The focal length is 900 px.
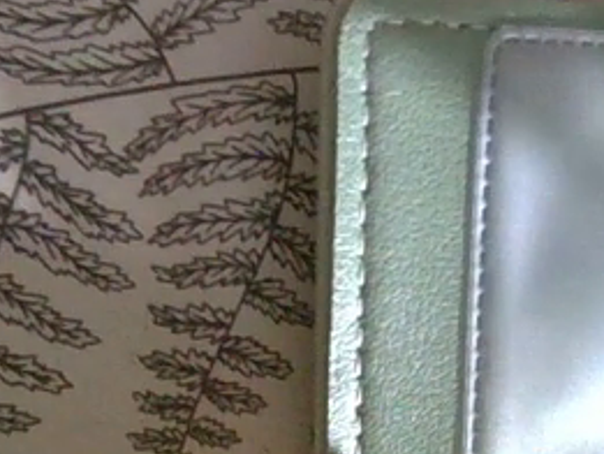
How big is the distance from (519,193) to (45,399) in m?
0.050

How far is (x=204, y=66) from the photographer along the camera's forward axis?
86mm

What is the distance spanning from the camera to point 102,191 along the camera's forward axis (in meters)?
0.084

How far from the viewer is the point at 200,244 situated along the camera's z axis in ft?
0.286

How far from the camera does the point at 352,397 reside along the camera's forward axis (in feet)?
0.290

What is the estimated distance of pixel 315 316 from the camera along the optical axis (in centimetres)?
9.0

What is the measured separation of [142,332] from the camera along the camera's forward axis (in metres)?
0.086

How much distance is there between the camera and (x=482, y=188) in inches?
3.53

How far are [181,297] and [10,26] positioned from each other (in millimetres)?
28

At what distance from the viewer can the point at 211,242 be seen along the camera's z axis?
0.087 m

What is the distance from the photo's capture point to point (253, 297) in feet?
0.291

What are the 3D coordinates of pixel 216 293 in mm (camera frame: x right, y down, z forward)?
(-8, 6, 88)

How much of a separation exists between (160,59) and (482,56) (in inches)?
1.22

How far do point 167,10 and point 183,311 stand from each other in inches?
1.09

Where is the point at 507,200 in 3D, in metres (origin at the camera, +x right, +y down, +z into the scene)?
(0.021, -0.003, 0.091)

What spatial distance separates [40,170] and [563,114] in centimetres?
5.1

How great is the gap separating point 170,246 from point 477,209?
0.099ft

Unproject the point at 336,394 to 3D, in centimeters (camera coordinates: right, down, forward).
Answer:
(0.4, 1.6, 8.8)
